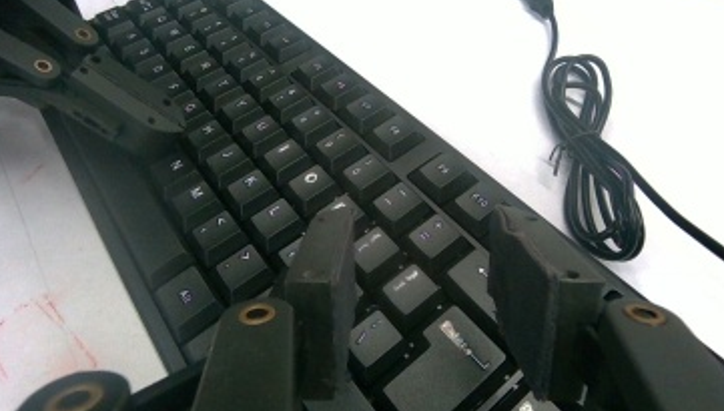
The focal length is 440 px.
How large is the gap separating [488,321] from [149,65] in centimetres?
20.0

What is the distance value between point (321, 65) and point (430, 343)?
140 millimetres

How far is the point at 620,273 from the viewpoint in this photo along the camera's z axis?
0.15 metres

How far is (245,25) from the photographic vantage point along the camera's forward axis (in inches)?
9.32

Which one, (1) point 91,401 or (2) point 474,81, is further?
(2) point 474,81

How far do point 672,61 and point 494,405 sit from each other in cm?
21.8

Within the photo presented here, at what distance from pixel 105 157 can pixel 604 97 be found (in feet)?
0.73

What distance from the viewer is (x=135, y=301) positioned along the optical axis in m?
0.15

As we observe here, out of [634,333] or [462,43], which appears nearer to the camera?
[634,333]

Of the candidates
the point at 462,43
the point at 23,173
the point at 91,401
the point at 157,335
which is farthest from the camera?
the point at 462,43

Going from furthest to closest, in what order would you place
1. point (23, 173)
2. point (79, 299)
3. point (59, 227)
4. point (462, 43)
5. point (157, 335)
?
point (462, 43) > point (23, 173) > point (59, 227) > point (79, 299) > point (157, 335)

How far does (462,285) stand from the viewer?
135mm

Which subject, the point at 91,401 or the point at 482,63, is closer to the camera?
the point at 91,401

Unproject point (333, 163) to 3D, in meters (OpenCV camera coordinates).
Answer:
(-0.011, -0.016, 0.171)

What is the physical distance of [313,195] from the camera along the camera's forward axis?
16.2cm

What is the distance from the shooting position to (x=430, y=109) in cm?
21.7

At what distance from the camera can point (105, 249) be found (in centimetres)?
18.2

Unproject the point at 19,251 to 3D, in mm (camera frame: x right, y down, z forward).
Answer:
(-141, 19, 185)

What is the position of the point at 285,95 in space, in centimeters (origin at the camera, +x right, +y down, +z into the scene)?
(-3.3, -4.9, 19.7)

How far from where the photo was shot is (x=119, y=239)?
16.6 cm

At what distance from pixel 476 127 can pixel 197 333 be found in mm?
149

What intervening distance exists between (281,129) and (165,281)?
0.247 feet

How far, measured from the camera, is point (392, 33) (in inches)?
10.16
